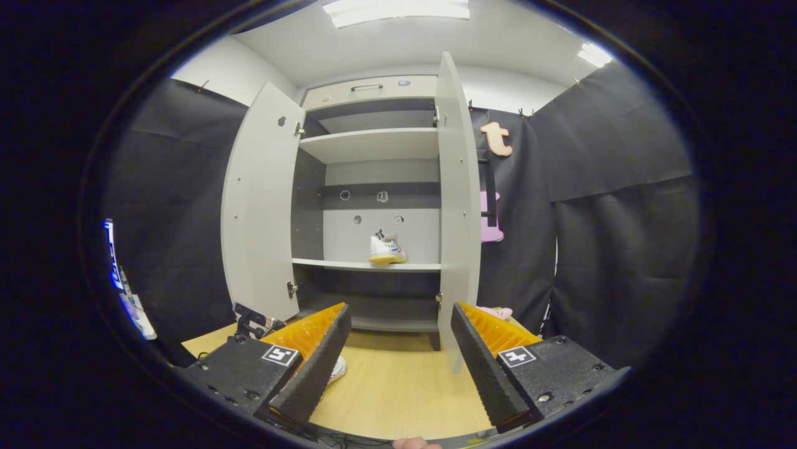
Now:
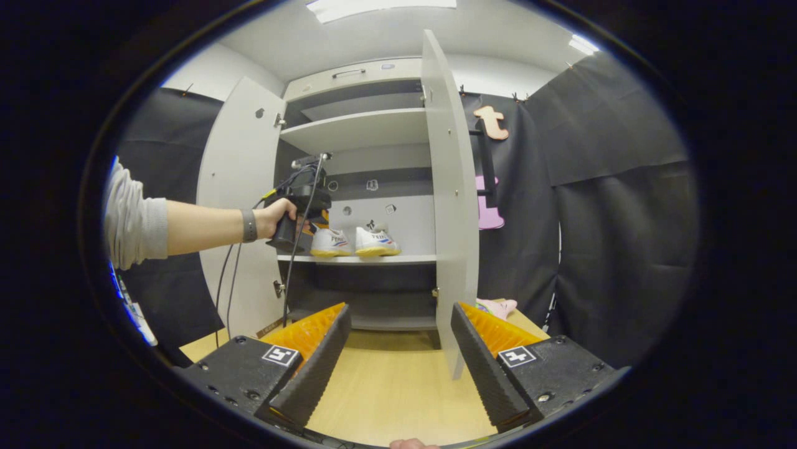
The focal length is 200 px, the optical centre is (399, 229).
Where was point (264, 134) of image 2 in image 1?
[285, 142]
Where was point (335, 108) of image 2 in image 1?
[352, 121]
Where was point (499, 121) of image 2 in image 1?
[504, 137]
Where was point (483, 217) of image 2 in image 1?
[485, 230]
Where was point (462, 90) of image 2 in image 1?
[470, 105]
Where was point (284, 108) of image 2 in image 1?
[303, 117]
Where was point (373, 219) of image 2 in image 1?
[381, 229]
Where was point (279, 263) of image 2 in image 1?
[293, 266]
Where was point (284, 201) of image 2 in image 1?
moved
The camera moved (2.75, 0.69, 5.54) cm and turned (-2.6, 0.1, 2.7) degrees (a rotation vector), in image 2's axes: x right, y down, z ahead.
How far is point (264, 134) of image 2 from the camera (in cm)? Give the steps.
Match in image 1: (285, 142)
Lens distortion: too large to triangulate
Depth ≈ 43.4 cm
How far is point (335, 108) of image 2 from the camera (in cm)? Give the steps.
Match in image 1: (352, 121)
Lens distortion: too large to triangulate
Depth ≈ 62.8 cm
